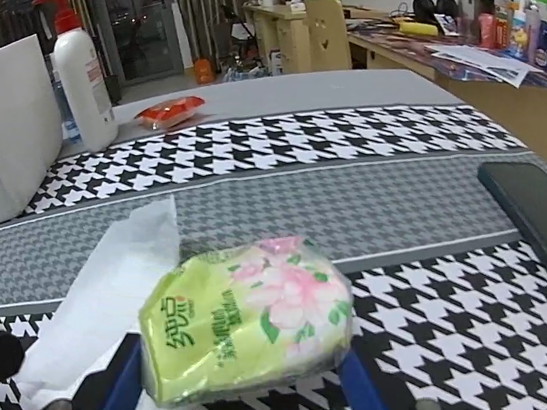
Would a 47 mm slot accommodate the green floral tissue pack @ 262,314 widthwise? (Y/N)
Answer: N
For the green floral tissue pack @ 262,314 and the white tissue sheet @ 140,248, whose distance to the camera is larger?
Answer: the white tissue sheet
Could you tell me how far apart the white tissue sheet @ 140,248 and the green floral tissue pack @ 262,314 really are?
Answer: about 11.6 cm
